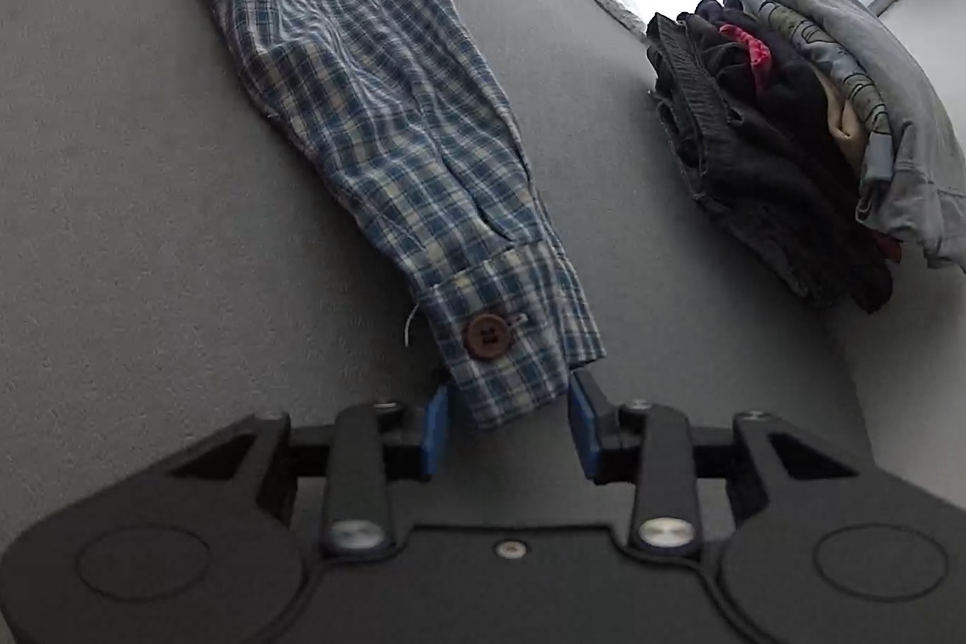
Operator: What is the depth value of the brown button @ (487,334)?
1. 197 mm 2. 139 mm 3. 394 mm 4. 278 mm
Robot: 2
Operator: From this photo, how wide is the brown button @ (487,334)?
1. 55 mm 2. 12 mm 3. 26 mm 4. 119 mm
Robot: 2
